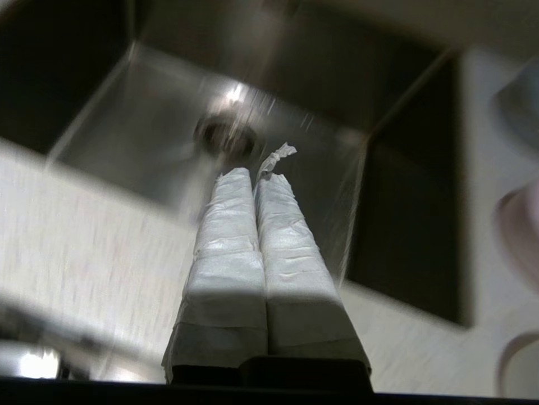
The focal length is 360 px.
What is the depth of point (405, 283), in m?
0.388
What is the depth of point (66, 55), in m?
0.488
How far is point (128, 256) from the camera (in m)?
0.252
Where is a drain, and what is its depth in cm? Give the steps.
Position in the image: (225, 136)
Edges: (197, 125), (259, 153)
Apparent size = sqrt((259 - 197)**2 + (153 - 125)**2) = 68 px
Actual size ~ 11.4 cm
Distance from the camera = focal length * actual size / apparent size = 360 * 11.4 / 68 = 60.4 cm
